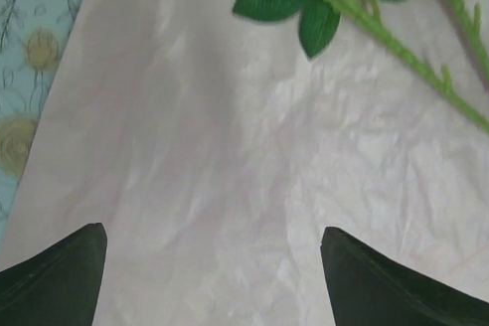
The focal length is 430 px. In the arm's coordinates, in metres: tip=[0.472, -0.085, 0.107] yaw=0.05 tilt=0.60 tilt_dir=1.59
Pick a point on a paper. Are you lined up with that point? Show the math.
Paper: pixel (221, 145)
Going straight down, the gripper lands at: (214, 166)
Gap right in the picture: about 0.004 m
Gap up in the picture: about 0.012 m
Picture right, in the arm's axes = (cos(yaw), sin(yaw)) = (cos(0.05), sin(0.05)) = (0.999, 0.050)
Picture up, in the arm's axes = (-sin(yaw), cos(yaw)) = (-0.050, 0.999)
Move = gap right * picture right + gap up * picture up = 0.004 * (0.999, 0.050) + 0.012 * (-0.050, 0.999) = (0.003, 0.012) m
Goal = tip + move = (0.472, -0.085) + (0.003, 0.012) = (0.475, -0.073) m
Length of the move = sqrt(0.003^2 + 0.012^2) = 0.012 m
Lined up (within 0.02 m)? 0.012 < 0.02, so yes
